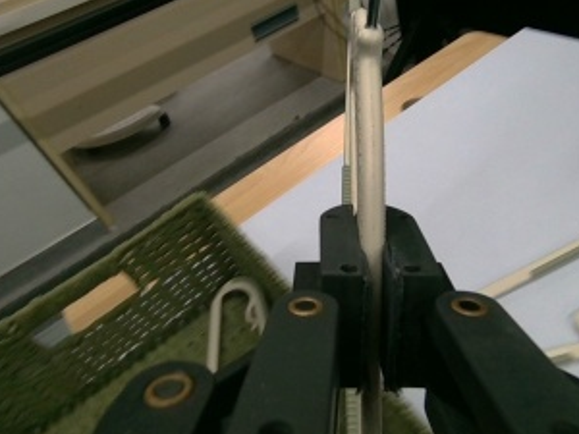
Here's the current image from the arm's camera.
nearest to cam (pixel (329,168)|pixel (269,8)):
Pixel (329,168)
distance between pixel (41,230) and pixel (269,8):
107.5 cm
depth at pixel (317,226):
47.5 cm
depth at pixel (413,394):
32.4 cm
